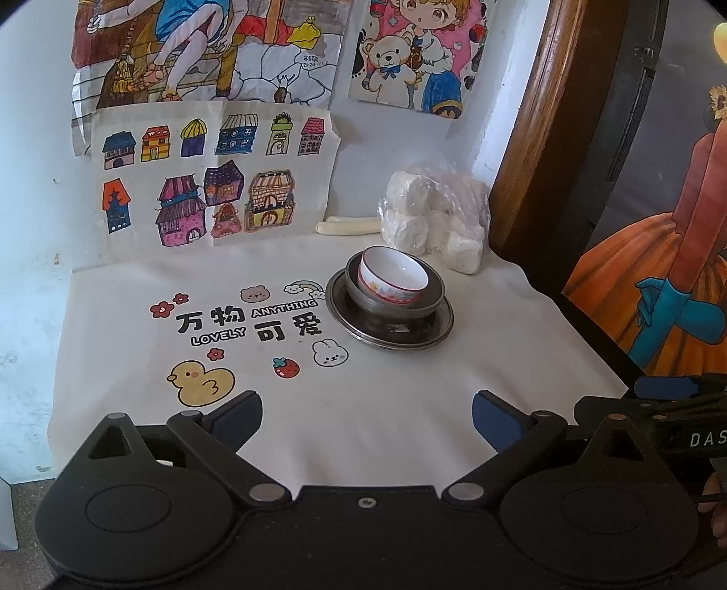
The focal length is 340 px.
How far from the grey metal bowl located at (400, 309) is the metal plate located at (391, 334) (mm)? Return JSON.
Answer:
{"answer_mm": 32}
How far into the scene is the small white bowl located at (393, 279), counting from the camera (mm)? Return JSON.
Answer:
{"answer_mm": 399}
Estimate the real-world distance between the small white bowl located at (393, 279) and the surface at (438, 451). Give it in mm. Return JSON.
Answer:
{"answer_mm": 200}
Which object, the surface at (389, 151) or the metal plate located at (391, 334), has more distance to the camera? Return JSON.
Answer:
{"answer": "surface at (389, 151)"}
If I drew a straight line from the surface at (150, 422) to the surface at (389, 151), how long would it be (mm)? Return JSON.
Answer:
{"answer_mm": 537}
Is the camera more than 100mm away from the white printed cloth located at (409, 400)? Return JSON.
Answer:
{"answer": true}
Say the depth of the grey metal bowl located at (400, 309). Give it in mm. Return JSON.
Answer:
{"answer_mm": 373}
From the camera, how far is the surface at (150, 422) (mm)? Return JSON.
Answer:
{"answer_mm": 260}
